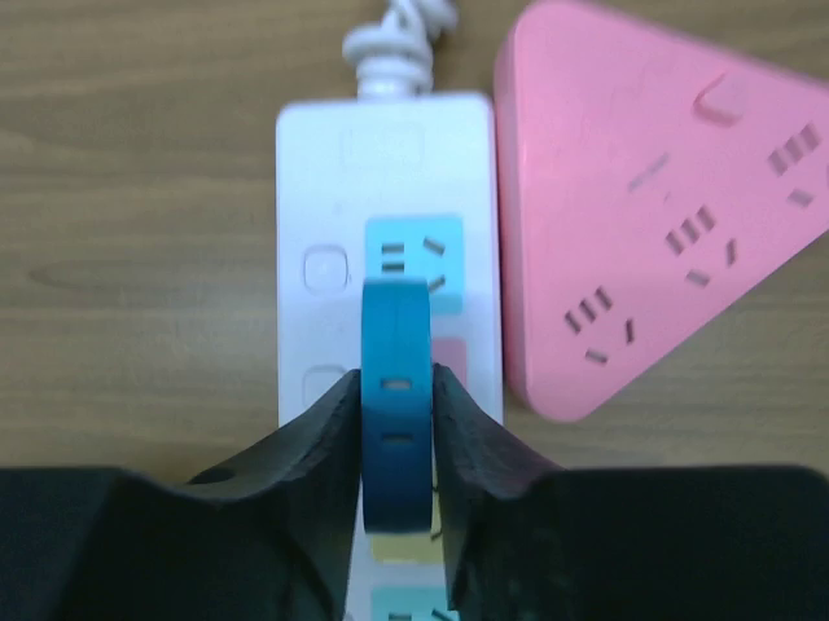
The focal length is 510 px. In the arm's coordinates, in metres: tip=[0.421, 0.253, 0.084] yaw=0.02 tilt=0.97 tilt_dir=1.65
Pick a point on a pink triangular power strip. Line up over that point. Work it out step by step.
Pink triangular power strip: at (663, 158)
Where the gripper would land: (398, 380)
Gap right in the picture: about 0.084 m
Gap up in the picture: about 0.068 m
Picture right, in the arm's axes = (cos(yaw), sin(yaw)) = (cos(0.02), sin(0.02)) = (1.000, 0.020)
Picture up, in the arm's axes = (-sin(yaw), cos(yaw)) = (-0.020, 1.000)
Move = gap right * picture right + gap up * picture up = 0.084 * (1.000, 0.020) + 0.068 * (-0.020, 1.000) = (0.083, 0.070) m
New position = tip + move = (0.421, 0.253) + (0.083, 0.070) = (0.504, 0.323) m
Distance to move = sqrt(0.083^2 + 0.070^2) = 0.109 m
Lined up to begin with (within 0.02 m)? 0.109 >= 0.02, so no
